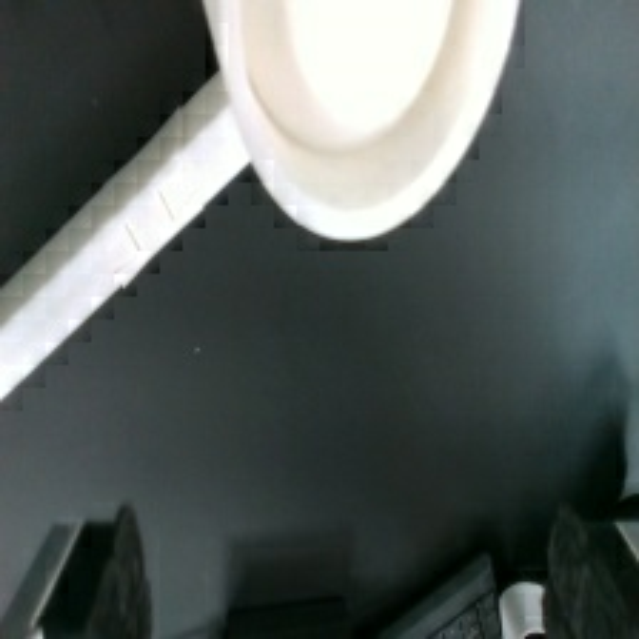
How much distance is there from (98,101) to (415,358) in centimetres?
23.2

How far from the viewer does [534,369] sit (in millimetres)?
377

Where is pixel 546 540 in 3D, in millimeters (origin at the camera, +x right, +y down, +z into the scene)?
(234, 134, 477)

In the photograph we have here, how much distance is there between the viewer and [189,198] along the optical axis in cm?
23.0

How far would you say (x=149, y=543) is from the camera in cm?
35.5

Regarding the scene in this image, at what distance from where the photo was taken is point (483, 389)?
37.3 centimetres

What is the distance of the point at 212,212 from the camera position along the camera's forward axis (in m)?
0.269

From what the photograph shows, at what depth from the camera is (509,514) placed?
44.4cm

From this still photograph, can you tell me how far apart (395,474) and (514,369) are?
11.0 centimetres

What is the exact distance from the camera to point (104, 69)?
0.230 meters

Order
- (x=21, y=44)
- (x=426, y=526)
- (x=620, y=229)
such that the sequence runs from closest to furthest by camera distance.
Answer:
(x=21, y=44), (x=620, y=229), (x=426, y=526)

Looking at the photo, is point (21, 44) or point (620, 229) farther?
point (620, 229)

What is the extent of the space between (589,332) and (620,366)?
0.052 metres

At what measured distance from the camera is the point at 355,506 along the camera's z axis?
0.391 m

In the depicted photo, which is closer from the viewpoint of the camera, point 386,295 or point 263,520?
point 386,295

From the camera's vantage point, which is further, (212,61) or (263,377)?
(263,377)

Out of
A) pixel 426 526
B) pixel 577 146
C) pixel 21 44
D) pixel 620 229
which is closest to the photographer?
pixel 21 44

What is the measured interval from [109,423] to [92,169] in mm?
108

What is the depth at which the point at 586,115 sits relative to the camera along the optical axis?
0.299 metres

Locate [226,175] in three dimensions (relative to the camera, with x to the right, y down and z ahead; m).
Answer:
(-0.049, -0.040, 0.229)

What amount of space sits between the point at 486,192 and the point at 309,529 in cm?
21.2

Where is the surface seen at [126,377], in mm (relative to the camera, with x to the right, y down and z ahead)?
(-130, 24, 299)

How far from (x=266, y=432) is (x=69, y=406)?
132 millimetres
